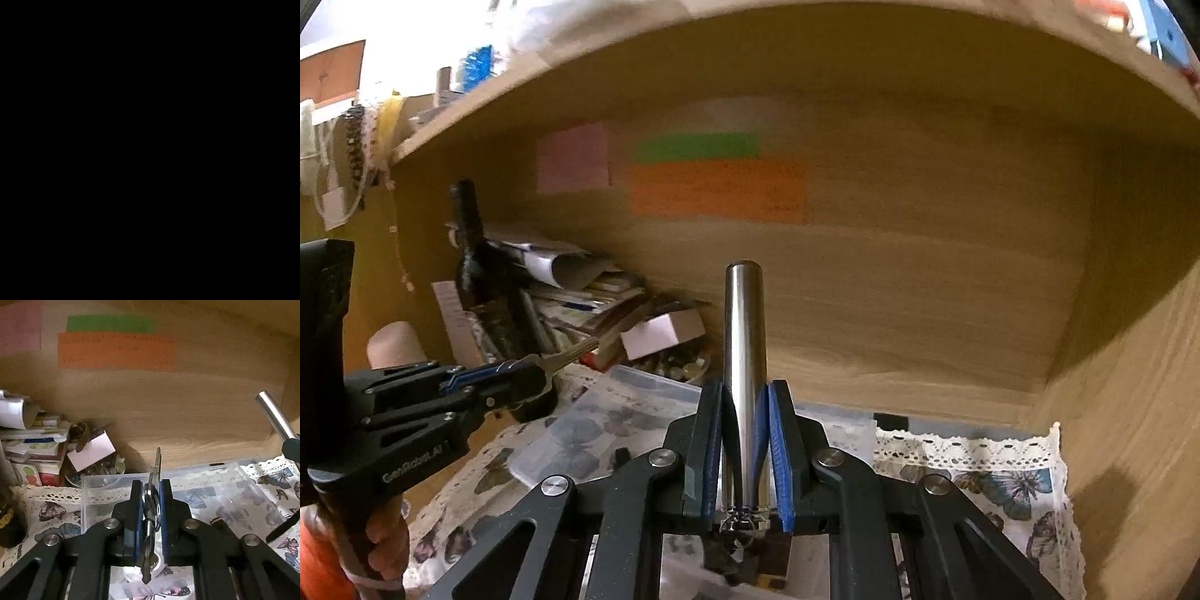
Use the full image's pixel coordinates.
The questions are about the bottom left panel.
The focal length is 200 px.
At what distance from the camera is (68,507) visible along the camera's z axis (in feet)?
0.901

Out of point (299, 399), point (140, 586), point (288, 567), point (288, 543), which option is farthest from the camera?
point (299, 399)

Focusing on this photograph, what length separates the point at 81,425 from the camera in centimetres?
31.5

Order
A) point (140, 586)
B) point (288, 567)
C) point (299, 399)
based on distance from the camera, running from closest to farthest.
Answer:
point (288, 567), point (140, 586), point (299, 399)

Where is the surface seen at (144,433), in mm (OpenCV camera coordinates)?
(-11, -32, 384)

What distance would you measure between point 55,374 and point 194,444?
1.040 feet

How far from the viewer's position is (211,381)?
35.5cm

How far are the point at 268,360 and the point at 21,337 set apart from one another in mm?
500

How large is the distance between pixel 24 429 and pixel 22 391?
0.112 metres

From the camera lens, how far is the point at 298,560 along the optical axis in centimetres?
21.5

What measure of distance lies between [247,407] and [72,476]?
15.64 inches

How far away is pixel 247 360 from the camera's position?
0.343 meters

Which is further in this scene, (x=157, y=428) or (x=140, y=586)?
(x=157, y=428)

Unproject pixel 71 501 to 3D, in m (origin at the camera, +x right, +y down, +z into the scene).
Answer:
(-0.122, 0.081, 0.278)

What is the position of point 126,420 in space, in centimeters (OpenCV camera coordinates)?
(-4.5, -5.5, 36.0)

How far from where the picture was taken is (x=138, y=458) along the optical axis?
1.350 feet

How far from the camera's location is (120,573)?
0.211 meters

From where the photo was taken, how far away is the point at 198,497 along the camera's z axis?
13.62 inches

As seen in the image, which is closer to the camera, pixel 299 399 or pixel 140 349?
pixel 140 349

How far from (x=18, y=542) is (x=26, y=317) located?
0.346 meters

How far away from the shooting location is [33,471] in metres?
0.237

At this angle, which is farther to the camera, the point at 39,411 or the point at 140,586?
the point at 39,411

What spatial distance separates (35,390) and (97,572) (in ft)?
1.066
